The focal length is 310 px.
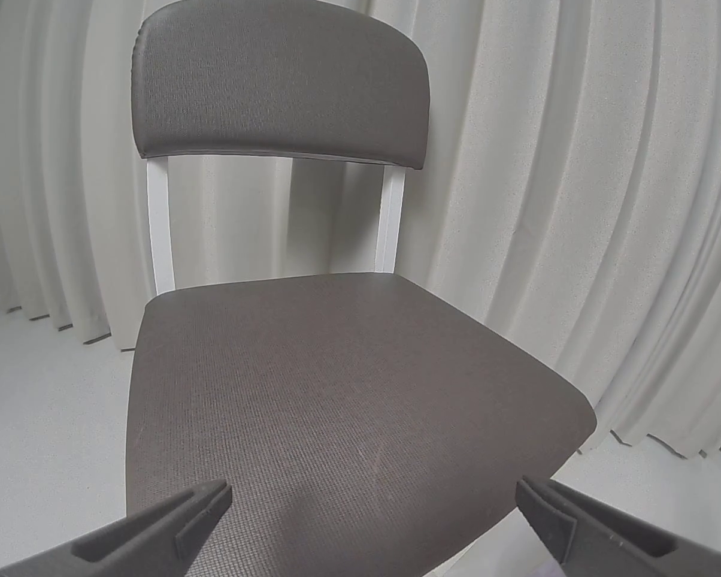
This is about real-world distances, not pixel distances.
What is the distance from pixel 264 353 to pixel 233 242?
1.614 ft

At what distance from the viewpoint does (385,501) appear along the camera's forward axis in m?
0.14

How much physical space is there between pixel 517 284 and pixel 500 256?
12.6 cm

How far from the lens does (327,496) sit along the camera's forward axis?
0.14 meters

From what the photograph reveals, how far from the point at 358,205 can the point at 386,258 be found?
0.445 feet

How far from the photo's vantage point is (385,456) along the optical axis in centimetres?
16.4

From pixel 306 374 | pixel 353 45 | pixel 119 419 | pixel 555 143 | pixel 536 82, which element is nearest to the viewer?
pixel 306 374

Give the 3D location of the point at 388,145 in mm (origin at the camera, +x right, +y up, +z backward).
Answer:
(40, 207, -431)

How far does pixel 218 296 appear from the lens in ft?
1.13

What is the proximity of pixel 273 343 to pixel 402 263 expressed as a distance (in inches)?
15.91

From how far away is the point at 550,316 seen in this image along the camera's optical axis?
23.60 inches

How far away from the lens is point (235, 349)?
0.817 feet

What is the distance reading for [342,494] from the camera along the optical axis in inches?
5.40

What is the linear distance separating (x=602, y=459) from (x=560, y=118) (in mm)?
882

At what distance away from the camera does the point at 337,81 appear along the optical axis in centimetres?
36.0

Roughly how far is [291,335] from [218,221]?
0.47 metres

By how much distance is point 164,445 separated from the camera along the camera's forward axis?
0.483 ft

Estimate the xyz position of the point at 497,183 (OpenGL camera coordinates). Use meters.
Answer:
(0.249, 0.198, -0.532)

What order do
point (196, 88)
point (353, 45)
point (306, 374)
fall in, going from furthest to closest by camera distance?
point (353, 45) > point (196, 88) > point (306, 374)

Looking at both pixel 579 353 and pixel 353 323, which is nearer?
pixel 353 323

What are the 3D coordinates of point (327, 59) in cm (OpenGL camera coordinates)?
(-4.1, 28.9, -34.4)

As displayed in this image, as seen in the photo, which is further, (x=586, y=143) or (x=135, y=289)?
(x=135, y=289)
